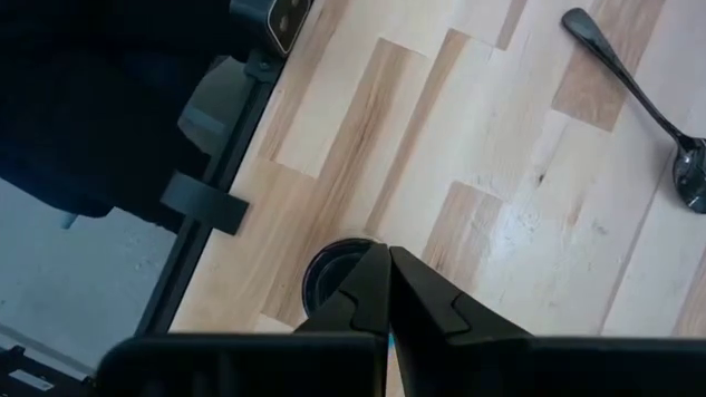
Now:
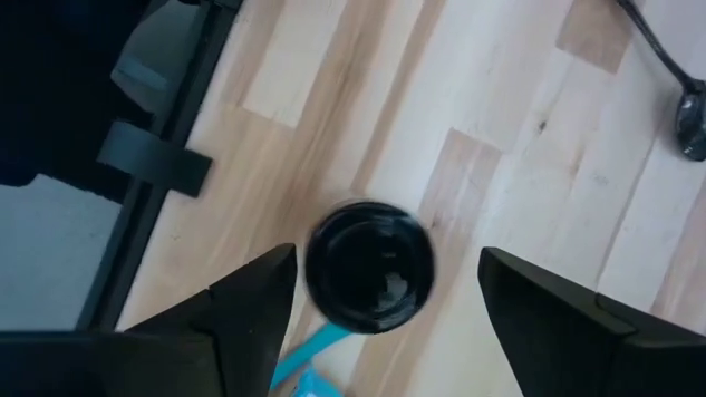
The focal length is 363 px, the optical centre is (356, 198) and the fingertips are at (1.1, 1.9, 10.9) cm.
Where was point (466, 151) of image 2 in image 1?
[469, 200]
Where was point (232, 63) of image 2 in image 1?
[269, 125]
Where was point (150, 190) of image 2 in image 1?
[198, 227]
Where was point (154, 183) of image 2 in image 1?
[202, 222]
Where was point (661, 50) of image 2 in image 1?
[654, 111]
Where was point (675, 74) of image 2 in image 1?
[669, 132]
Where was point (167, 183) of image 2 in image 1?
[212, 222]
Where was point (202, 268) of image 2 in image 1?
[236, 294]
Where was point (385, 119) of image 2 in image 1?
[395, 172]
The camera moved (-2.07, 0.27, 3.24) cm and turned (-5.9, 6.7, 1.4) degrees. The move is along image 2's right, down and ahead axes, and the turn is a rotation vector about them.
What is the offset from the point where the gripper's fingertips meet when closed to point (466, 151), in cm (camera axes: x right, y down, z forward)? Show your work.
Same point in image 1: (469, 200)
Lens distortion: small
Without the rotation = (469, 200) rotated by (5.9, -6.7, -1.4) degrees = (424, 161)
Parallax in x = 424 - 466 = -42 px
Pixels from centre = 424 - 356 = 68 px
Depth = (focal length × move right - pixels from centre × move ahead) / parallax = (363 × (-2.07) - 68 × 3.24) / (-42) = (-751.41 - 220.32) / (-42) = -971.73 / (-42) = 23.1 cm
Right of the camera = (x - centre x) × depth / focal length = (466 - 356) × 23.1 / 363 = 7.0 cm
Down from the camera = (y - centre y) × depth / focal length = (151 - 198) × 23.1 / 363 = -3.0 cm
Offset = (right, down, depth) - fingertips = (7.0, -3.0, 23.1) - (1.1, 1.9, 10.9) = (5.9, -4.9, 12.2) cm
Between the fingers? no
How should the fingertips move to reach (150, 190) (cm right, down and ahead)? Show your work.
Same point in image 1: (198, 227)
Lens distortion: small
Without the rotation = (198, 227) rotated by (5.9, -6.7, -1.4) degrees = (146, 195)
Parallax in y = 195 - 190 = 5 px, too small to triangulate
Depth ≈ 20.7 cm
Right of the camera ≈ -11.9 cm
Down from the camera ≈ -0.5 cm
Offset = (right, down, depth) - fingertips = (-11.9, -0.5, 20.7) - (1.1, 1.9, 10.9) = (-13.0, -2.4, 9.8) cm
Between the fingers? no
